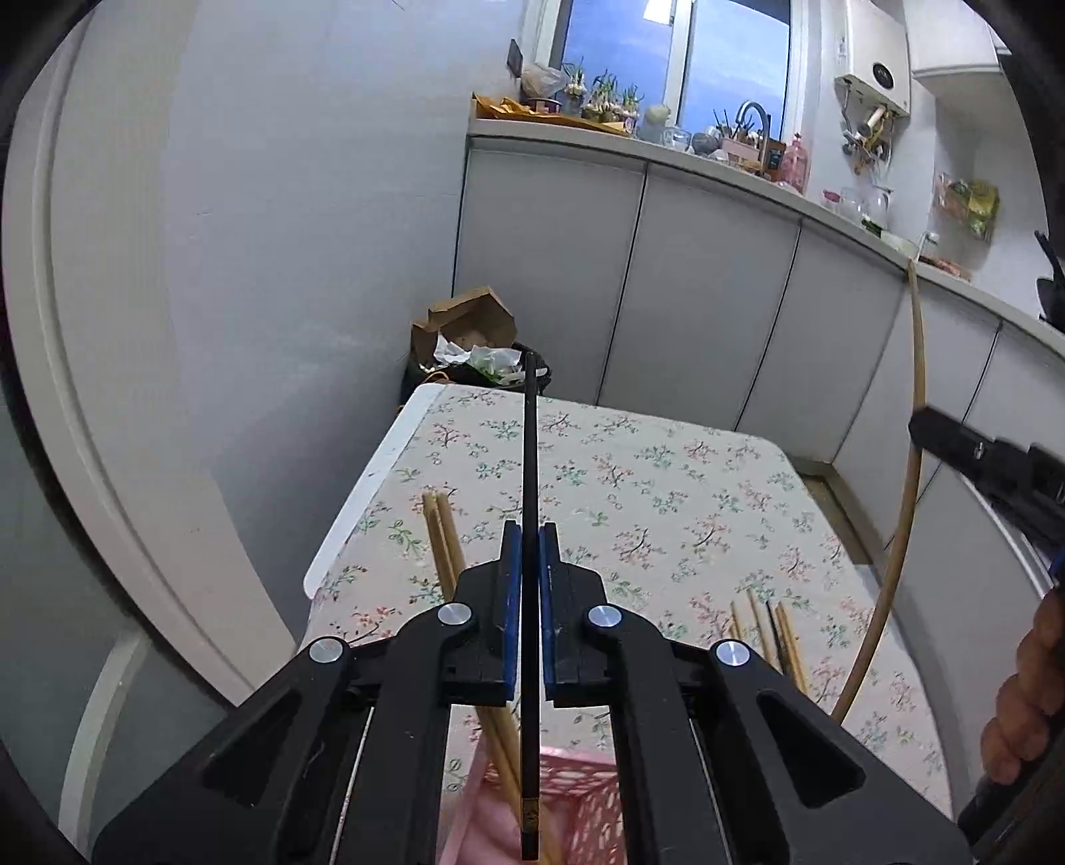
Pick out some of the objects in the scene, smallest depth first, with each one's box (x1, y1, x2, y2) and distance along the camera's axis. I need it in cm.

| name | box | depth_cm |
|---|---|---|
| black trash bag | [400, 341, 552, 405] | 73.5 |
| cardboard box | [411, 287, 517, 366] | 83.3 |
| pink soap bottle | [780, 133, 810, 193] | 104.6 |
| potted green plant | [620, 85, 642, 134] | 107.8 |
| glass jar | [662, 126, 691, 152] | 115.0 |

